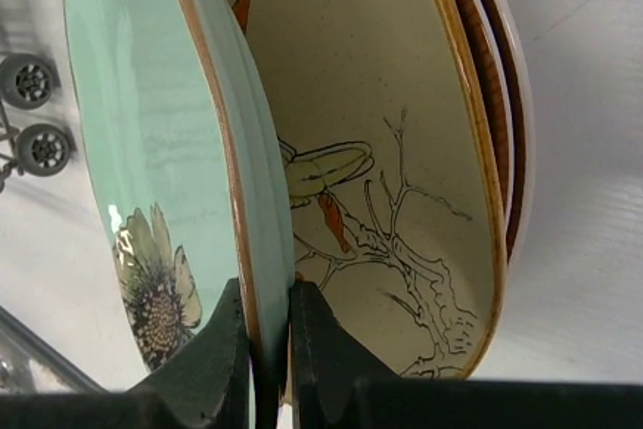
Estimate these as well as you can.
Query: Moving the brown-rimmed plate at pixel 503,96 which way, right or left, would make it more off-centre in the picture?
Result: Right.
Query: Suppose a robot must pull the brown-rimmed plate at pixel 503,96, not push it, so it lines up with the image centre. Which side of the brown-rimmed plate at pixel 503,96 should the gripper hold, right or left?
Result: Left.
